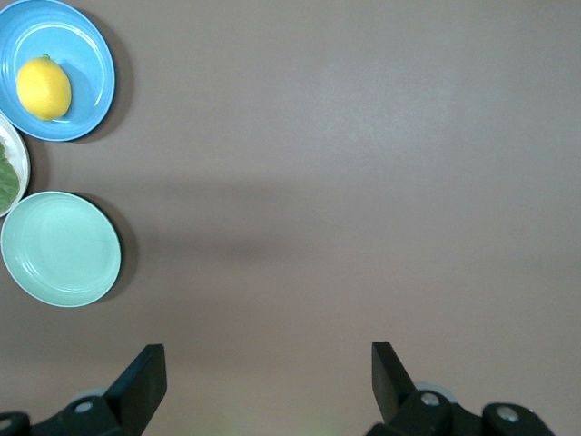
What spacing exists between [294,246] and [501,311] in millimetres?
370

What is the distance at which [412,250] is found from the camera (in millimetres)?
577

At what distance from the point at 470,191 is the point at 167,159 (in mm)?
485

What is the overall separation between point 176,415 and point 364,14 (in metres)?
0.759

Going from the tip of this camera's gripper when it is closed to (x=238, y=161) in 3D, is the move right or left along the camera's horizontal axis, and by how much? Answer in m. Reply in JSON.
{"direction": "left", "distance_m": 0.075}

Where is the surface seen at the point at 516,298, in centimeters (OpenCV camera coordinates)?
(37.7, 13.3, 58.8)

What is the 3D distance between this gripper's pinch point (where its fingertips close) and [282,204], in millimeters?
414

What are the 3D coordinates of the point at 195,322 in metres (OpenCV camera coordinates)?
(-0.171, 0.181, 0.618)

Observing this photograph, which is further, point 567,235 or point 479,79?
point 567,235

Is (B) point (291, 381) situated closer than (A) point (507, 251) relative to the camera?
No

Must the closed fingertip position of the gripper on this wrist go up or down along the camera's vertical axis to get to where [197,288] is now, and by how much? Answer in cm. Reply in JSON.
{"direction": "down", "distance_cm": 5.9}

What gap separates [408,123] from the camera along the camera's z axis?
53.5 centimetres

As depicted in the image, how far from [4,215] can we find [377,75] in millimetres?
651

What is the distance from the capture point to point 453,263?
1.900ft

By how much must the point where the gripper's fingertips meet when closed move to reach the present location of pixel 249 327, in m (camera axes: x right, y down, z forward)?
(-0.065, 0.130, 0.453)

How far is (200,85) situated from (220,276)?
0.309 metres

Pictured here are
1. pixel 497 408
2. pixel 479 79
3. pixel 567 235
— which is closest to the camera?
pixel 497 408

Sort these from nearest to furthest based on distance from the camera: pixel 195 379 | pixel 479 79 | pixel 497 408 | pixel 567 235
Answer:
pixel 497 408 < pixel 479 79 < pixel 567 235 < pixel 195 379

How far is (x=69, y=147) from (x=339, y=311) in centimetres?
52.1

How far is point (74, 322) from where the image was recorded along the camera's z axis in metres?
0.627

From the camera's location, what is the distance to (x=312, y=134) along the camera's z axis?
54.4cm

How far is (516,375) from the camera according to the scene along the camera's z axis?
24.32 inches

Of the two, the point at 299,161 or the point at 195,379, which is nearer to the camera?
the point at 299,161

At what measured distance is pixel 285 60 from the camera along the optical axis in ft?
1.716

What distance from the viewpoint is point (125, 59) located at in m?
0.531

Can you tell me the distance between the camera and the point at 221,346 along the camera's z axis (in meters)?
0.626

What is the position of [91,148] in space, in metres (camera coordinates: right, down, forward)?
(-0.324, -0.114, 0.561)
